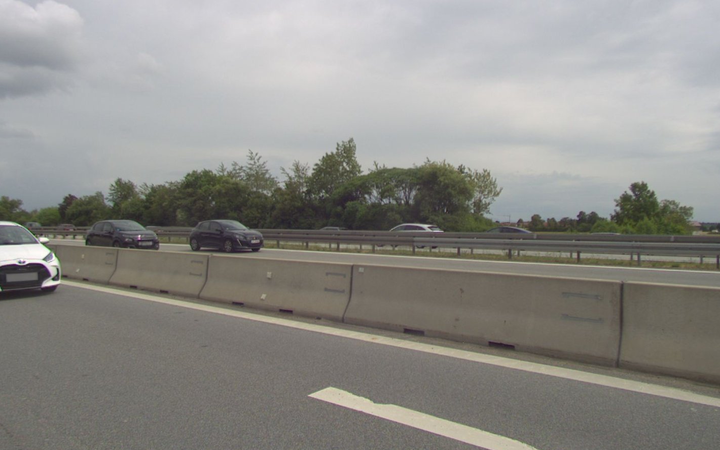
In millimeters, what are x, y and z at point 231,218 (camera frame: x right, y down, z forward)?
(-18300, -973, 71344)

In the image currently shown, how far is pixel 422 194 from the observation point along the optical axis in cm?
5169

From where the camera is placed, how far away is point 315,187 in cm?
6374

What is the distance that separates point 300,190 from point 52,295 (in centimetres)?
6204

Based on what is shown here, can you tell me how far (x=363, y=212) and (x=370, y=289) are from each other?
4610 cm

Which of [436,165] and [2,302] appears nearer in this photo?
[2,302]

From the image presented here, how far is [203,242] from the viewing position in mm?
23758

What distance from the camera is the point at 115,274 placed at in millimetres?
11289

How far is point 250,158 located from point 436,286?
233ft

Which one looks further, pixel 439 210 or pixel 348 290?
pixel 439 210

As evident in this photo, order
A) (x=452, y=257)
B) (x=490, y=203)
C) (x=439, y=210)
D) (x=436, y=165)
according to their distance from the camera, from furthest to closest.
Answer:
1. (x=490, y=203)
2. (x=436, y=165)
3. (x=439, y=210)
4. (x=452, y=257)

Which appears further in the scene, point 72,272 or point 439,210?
point 439,210

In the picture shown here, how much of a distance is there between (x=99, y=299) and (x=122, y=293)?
0.81 metres

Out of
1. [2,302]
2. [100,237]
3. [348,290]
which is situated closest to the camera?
[348,290]

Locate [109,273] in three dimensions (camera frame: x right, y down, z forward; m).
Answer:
(-5.82, 1.11, 11.51)

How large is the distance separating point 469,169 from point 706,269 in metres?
43.6

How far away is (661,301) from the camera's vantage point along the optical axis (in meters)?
5.07

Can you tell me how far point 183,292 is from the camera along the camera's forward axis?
378 inches

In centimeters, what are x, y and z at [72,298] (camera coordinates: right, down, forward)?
(-548, 137, 941)

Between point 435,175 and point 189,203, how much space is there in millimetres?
42195

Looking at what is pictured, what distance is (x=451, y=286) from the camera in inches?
252

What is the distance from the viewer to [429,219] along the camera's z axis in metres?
49.9

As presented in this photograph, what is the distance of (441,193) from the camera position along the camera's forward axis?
2014 inches
